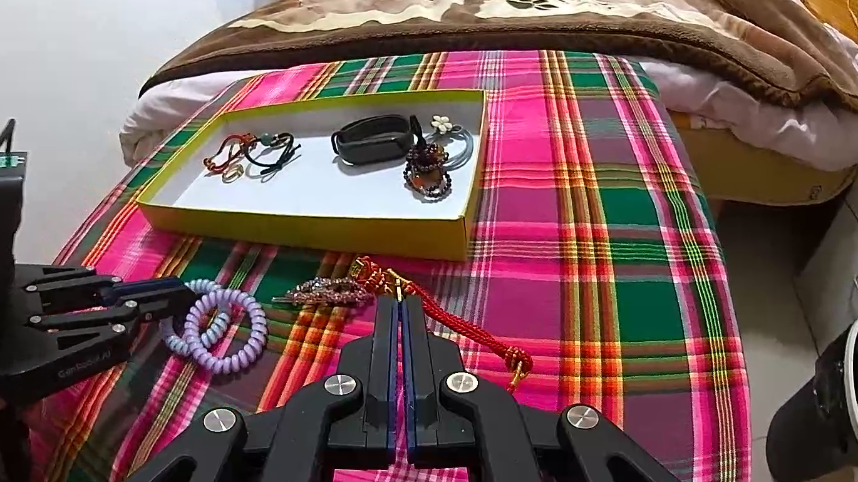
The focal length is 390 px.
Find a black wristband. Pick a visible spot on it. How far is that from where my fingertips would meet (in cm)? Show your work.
Where the fingertips would meet: pixel (398, 316), depth ≈ 12.9 cm
Black wristband: pixel (371, 144), depth ≈ 28.8 cm
Ahead = object depth - fingertip depth = 28.8 - 12.9 = 15.9 cm
Right of the fingertips ≈ -1.9 cm
Down from the fingertips ≈ -8.6 cm
Distance = √(ahead² + right² + down²) = √(15.9² + (-1.9)² + (-8.6)²) = 18.2 cm
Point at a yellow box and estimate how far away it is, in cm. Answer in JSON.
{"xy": [319, 201], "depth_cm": 27.9}
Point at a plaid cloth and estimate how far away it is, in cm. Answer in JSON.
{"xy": [597, 269], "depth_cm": 18.9}
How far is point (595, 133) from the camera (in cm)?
27.5
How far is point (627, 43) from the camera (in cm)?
45.0
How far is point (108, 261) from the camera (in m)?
0.282
